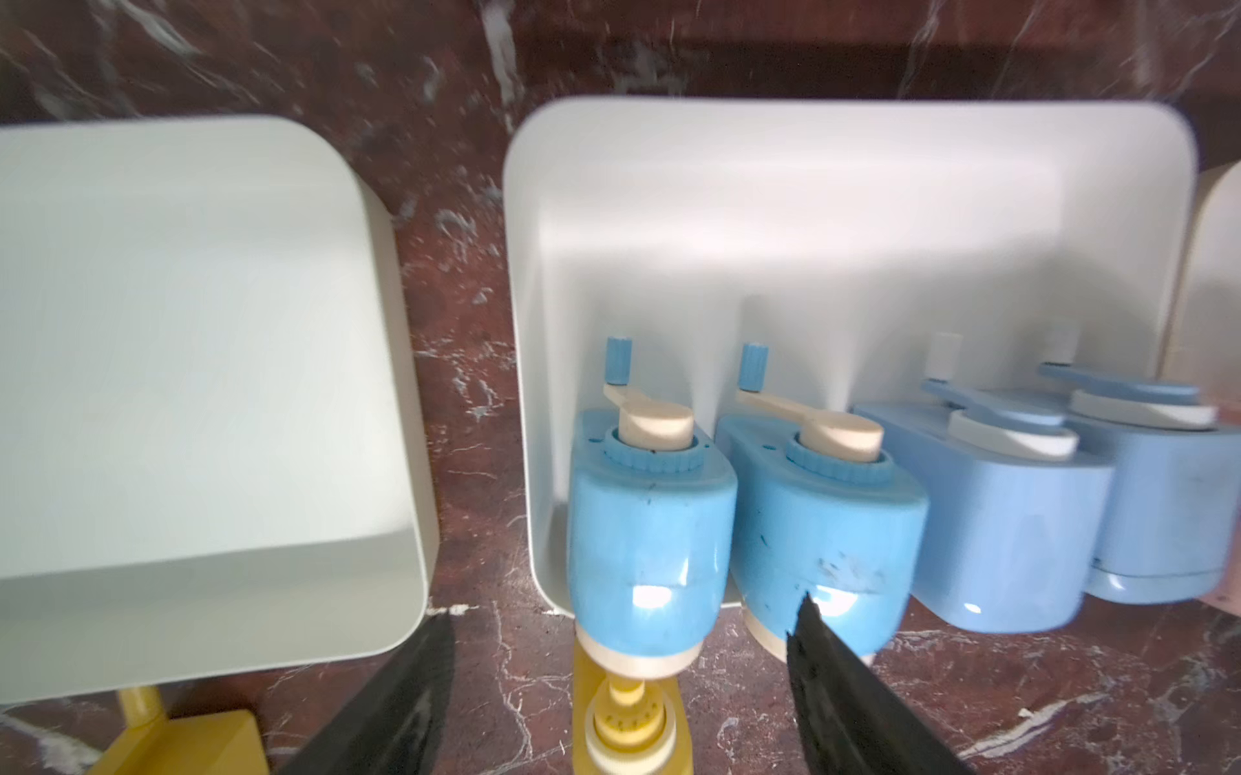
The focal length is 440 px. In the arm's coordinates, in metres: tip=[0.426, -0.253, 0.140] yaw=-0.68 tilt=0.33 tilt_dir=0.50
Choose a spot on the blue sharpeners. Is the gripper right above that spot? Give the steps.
Blue sharpeners: pixel (647, 529)
Where the gripper would land: (604, 547)
Error right in the picture ≈ 0.012 m
Error up in the picture ≈ 0.006 m
Picture right, in the arm's axes = (cos(yaw), sin(yaw)) = (cos(-0.68), sin(-0.68)) = (0.778, -0.629)
Picture up, in the arm's axes = (-sin(yaw), cos(yaw)) = (0.629, 0.778)
Move = error right × picture right + error up × picture up = 0.012 × (0.778, -0.629) + 0.006 × (0.629, 0.778) = (0.013, -0.003) m
Target = tip + move = (0.426, -0.253) + (0.013, -0.003) = (0.439, -0.256) m
Length of the move = √(0.013² + (-0.003)²) = 0.013 m
Lined up (within 0.02 m)? 0.013 < 0.02, so yes
